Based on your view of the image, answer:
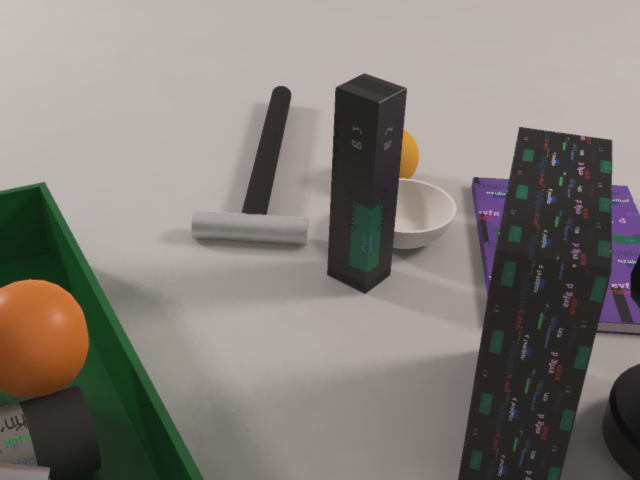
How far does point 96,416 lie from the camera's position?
70.3 cm

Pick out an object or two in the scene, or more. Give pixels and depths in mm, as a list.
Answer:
- box (365, 180): 786 mm

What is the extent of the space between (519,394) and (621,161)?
561 millimetres

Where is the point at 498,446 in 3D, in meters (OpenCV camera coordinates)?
(0.117, 0.135, 0.617)

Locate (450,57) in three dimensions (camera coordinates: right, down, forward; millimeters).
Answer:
(181, -254, 1311)

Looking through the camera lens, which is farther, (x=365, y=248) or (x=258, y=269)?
(x=258, y=269)

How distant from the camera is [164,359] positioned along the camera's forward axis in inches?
30.06

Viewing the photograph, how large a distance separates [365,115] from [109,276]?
11.09 inches

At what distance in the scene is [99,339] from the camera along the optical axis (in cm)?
74.0

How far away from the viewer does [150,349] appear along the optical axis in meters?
0.773

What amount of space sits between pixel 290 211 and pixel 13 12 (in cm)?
68.7

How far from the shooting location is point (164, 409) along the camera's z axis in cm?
60.9

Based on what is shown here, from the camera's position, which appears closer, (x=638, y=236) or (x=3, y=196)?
(x=3, y=196)

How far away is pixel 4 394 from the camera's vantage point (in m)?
0.719

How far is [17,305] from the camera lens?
0.609 metres

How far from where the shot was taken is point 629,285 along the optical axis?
33.41 inches
